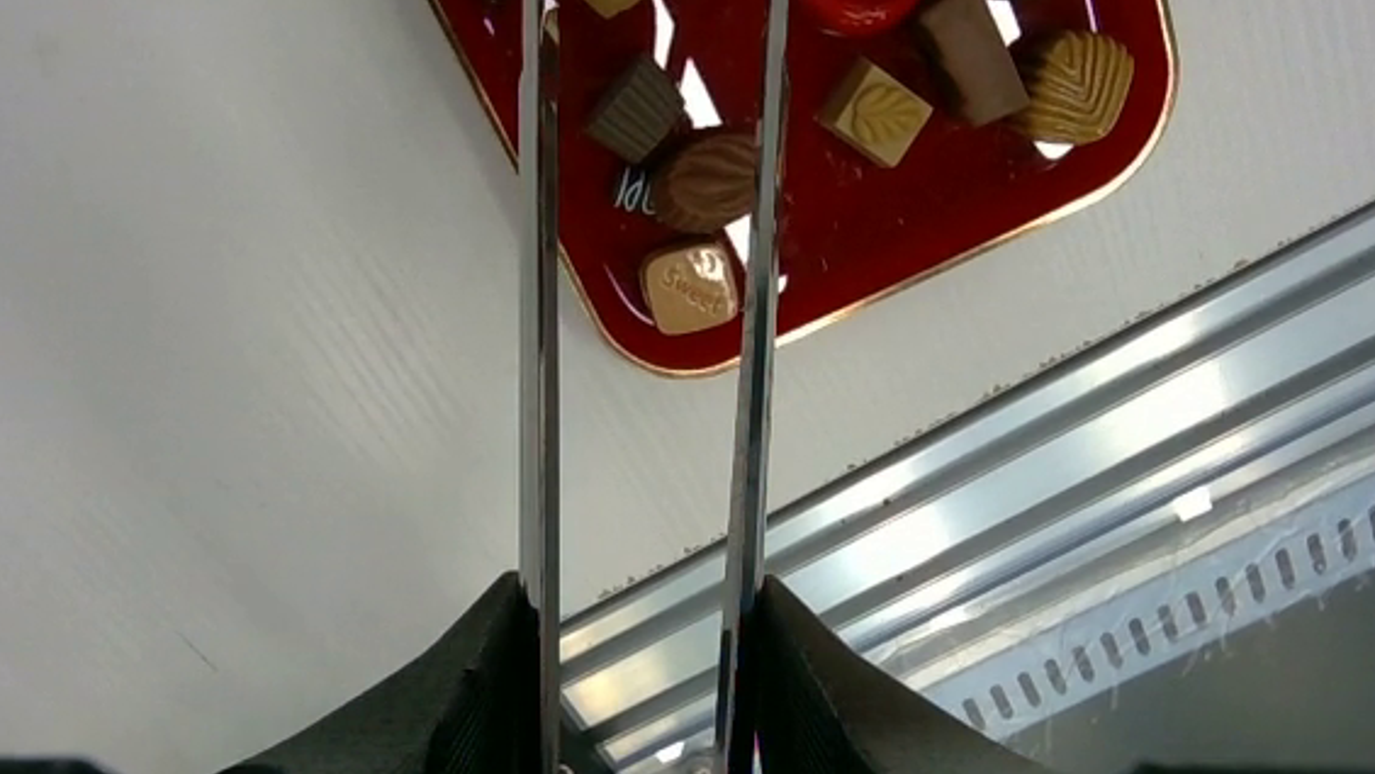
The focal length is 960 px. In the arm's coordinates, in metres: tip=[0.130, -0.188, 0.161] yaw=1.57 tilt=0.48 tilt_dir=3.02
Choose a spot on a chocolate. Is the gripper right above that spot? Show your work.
Chocolate: at (967, 49)
Spot straight below the gripper: (609, 349)
Offset right in the image ≈ 0.090 m
Offset up in the image ≈ 0.082 m
Image right, in the arm's axes = (cos(yaw), sin(yaw)) = (cos(1.57), sin(1.57)) = (0.001, 1.000)
Image up, in the arm's axes = (-sin(yaw), cos(yaw)) = (-1.000, 0.001)
Move = offset right × image right + offset up × image up = 0.090 × (0.001, 1.000) + 0.082 × (-1.000, 0.001) = (-0.082, 0.090) m
Target = tip + move = (0.130, -0.188) + (-0.082, 0.090) = (0.048, -0.098) m
Length of the move = √((-0.082)² + 0.090²) = 0.122 m
Lined up (within 0.02 m)? 0.122 ≥ 0.02, so no
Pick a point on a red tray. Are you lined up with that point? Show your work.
Red tray: at (865, 232)
Spot straight below the gripper: (609, 349)
Offset right in the image ≈ 0.073 m
Offset up in the image ≈ 0.035 m
Image right, in the arm's axes = (cos(yaw), sin(yaw)) = (cos(1.57), sin(1.57)) = (0.001, 1.000)
Image up, in the arm's axes = (-sin(yaw), cos(yaw)) = (-1.000, 0.001)
Move = offset right × image right + offset up × image up = 0.073 × (0.001, 1.000) + 0.035 × (-1.000, 0.001) = (-0.035, 0.073) m
Target = tip + move = (0.130, -0.188) + (-0.035, 0.073) = (0.095, -0.115) m
Length of the move = √((-0.035)² + 0.073²) = 0.081 m
Lined up (within 0.02 m)? 0.081 ≥ 0.02, so no
